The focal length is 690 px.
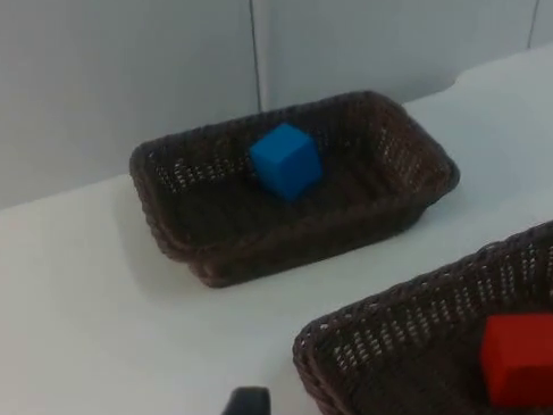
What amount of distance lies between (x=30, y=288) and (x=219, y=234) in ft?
0.61

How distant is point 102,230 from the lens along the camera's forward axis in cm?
72.7

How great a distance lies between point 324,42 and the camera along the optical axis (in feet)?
2.67

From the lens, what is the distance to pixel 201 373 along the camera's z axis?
57.8 cm

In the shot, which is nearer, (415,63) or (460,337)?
(460,337)

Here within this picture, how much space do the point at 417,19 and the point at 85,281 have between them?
497 mm

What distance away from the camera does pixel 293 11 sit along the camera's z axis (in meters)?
0.78

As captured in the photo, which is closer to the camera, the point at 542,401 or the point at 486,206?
the point at 542,401

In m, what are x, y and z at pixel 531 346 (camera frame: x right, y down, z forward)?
(0.186, 0.101, 0.504)

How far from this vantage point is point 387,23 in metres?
0.84

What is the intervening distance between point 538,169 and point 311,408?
1.311 feet

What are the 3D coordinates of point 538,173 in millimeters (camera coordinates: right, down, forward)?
(288, -37, 769)

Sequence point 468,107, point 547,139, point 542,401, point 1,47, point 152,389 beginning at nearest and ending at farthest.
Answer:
point 542,401 < point 152,389 < point 1,47 < point 547,139 < point 468,107

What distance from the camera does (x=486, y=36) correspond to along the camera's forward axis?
923 millimetres

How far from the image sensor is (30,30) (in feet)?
2.18

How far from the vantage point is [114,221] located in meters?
0.74

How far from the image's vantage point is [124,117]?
0.76 metres

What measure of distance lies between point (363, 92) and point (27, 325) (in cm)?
42.2

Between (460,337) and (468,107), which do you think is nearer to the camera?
(460,337)

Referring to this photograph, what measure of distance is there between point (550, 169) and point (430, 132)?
144mm

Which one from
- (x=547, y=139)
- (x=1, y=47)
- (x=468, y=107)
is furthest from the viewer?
(x=468, y=107)

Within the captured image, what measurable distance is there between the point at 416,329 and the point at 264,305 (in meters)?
0.14

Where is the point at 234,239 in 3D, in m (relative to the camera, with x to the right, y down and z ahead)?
(-0.036, 0.027, 0.599)
